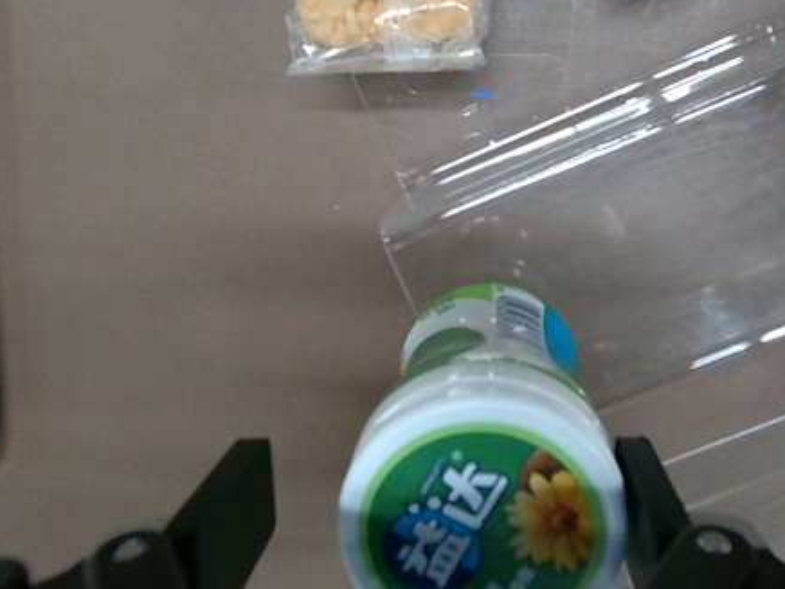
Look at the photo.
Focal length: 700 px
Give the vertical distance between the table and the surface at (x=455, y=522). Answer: 17.0 centimetres
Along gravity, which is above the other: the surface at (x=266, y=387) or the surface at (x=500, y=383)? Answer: the surface at (x=500, y=383)
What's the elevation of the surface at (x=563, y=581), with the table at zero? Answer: 17.0 centimetres
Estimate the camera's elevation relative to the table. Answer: 28.7 centimetres
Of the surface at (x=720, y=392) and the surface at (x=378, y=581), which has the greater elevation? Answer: the surface at (x=378, y=581)
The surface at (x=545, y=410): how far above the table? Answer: 16.8 centimetres
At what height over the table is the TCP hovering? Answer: 14.2 centimetres
